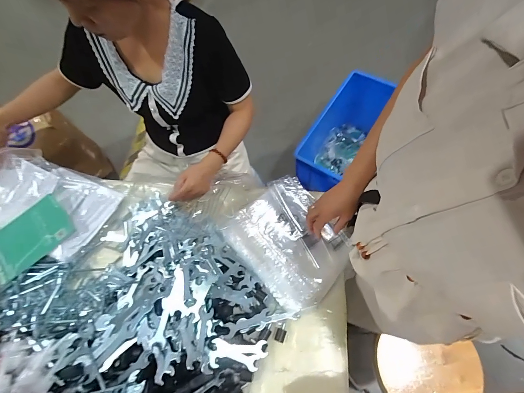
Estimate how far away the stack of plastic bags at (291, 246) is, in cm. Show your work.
Endpoints: (253, 201), (329, 290)
Real size ~ 26.2 cm
Size in pixels = sqrt((329 - 253)**2 + (290 - 201)**2) = 117 px
Focal length ~ 270 px
Depth = focal length * real size / size in pixels = 270 * 26.2 / 117 = 60.5 cm
